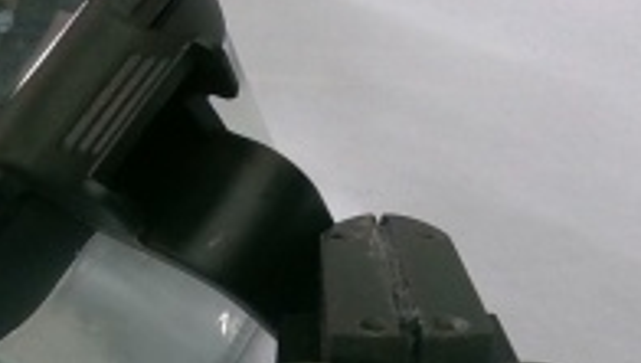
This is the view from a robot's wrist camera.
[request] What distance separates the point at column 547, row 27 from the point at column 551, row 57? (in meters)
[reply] The distance is about 0.010 meters.
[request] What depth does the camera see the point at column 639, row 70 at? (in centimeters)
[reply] Roughly 17.3 centimeters from the viewpoint.
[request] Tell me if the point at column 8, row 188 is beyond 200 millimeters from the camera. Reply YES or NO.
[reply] NO
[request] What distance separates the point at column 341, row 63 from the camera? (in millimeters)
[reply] It's roughly 196 millimeters from the lens.
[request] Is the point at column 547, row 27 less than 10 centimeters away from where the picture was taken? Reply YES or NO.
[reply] NO
